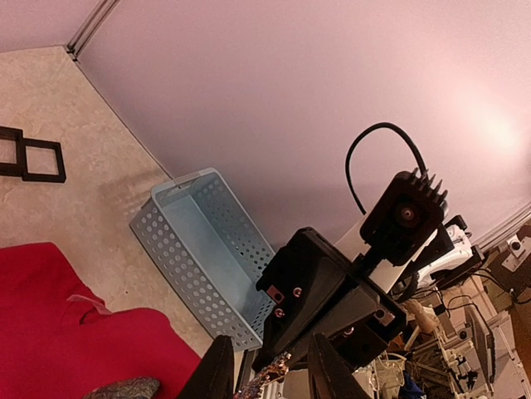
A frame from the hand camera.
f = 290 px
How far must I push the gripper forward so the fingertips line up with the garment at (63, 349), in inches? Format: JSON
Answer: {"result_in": 2.8}
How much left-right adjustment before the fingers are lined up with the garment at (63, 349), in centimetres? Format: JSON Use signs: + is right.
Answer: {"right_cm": -20.8}
